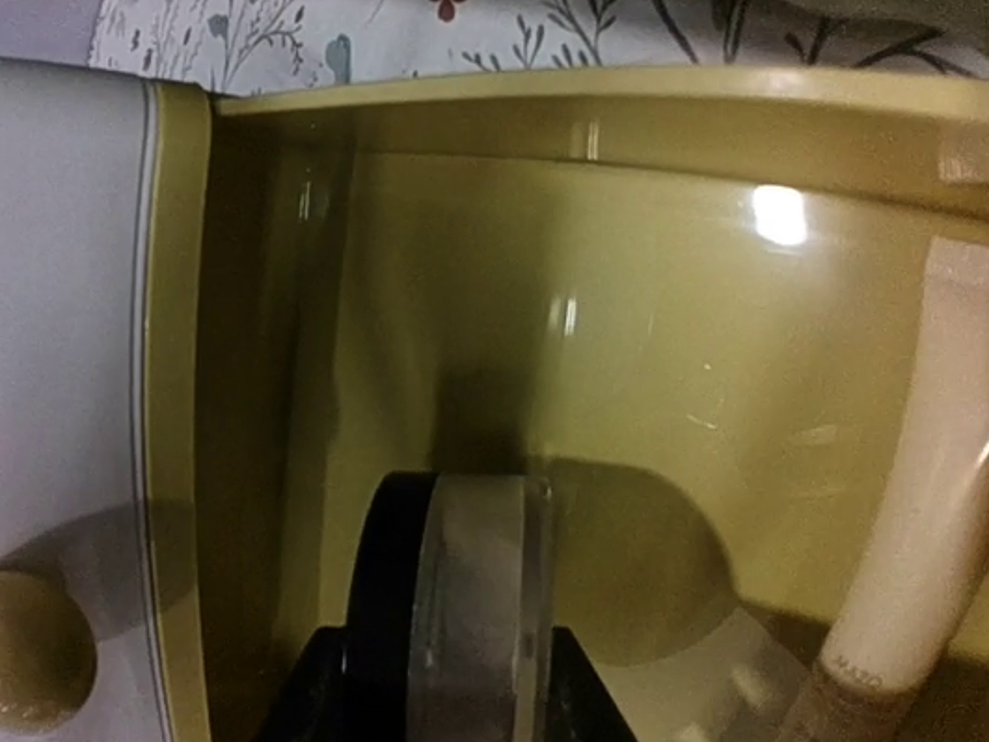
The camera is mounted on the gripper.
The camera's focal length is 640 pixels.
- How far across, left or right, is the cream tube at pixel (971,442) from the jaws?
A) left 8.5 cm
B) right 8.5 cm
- B)
